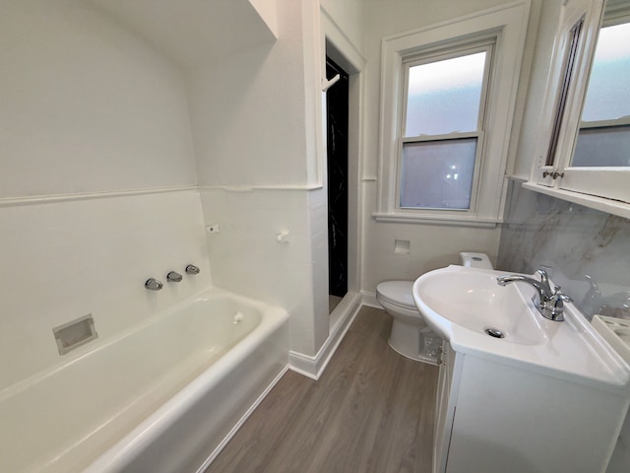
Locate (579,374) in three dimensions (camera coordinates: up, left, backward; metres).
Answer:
(-0.33, -0.62, -0.57)

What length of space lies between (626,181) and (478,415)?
0.72 meters

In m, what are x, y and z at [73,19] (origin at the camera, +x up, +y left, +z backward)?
(0.98, 1.09, -1.08)

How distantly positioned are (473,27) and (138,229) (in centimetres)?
241

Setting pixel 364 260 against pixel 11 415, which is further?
pixel 364 260

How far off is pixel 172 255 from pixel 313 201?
101cm

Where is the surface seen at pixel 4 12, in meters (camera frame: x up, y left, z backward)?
(0.86, 1.19, -0.92)

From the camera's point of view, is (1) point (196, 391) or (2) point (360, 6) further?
(2) point (360, 6)

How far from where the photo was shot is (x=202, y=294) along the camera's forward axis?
1.76 metres

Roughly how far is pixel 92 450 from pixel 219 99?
1884 millimetres

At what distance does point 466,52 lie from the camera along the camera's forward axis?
1.65 m

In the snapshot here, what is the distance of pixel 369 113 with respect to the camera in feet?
6.32

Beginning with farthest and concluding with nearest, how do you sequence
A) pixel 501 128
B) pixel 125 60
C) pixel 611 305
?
pixel 501 128 → pixel 125 60 → pixel 611 305

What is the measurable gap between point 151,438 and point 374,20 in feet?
8.79

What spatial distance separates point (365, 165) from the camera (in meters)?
2.04

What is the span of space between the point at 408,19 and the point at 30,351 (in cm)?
284

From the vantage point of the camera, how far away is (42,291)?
1.07 meters

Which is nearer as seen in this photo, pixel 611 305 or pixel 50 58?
pixel 611 305

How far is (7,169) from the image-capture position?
0.96 meters

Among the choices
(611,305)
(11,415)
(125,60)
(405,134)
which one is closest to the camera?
(611,305)

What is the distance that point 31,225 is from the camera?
102 centimetres

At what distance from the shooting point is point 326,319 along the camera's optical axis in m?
1.64

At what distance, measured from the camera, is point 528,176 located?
4.16 feet
